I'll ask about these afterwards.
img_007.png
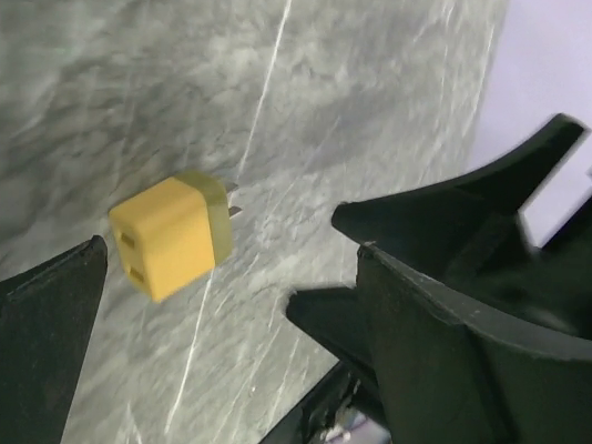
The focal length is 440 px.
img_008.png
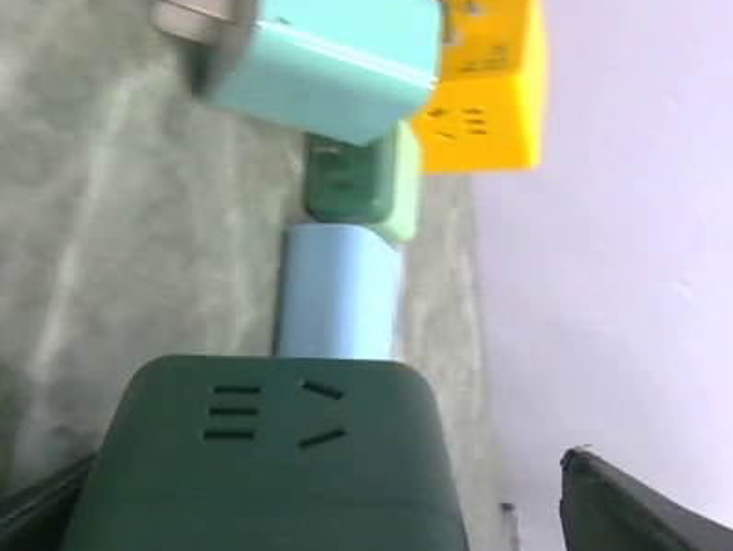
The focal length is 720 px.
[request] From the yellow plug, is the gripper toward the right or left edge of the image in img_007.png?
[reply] right
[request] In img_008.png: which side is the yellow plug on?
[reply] right
